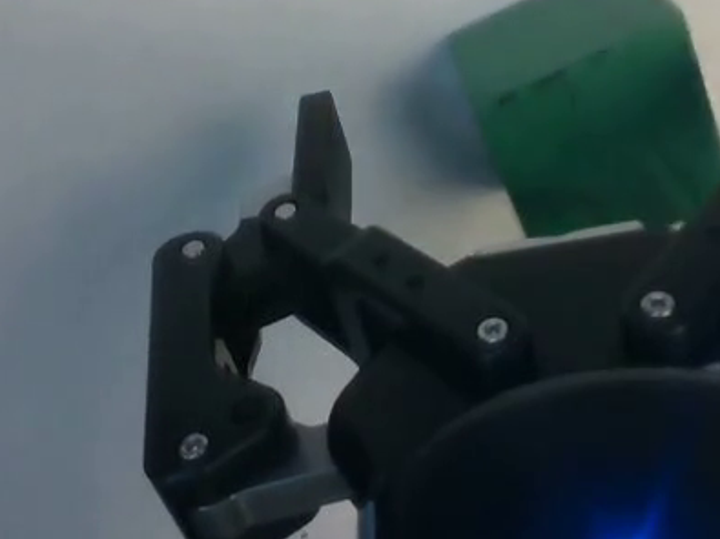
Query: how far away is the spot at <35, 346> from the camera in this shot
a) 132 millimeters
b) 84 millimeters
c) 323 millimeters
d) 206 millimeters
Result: c
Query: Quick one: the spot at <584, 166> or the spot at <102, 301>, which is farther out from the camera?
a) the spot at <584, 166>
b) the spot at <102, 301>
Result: b
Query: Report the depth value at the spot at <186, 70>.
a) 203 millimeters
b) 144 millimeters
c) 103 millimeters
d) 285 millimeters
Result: d
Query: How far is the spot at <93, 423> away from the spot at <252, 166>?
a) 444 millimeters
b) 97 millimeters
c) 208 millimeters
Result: b
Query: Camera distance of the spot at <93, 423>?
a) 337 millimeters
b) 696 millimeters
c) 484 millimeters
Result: a
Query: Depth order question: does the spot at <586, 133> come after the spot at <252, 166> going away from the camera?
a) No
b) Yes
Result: a
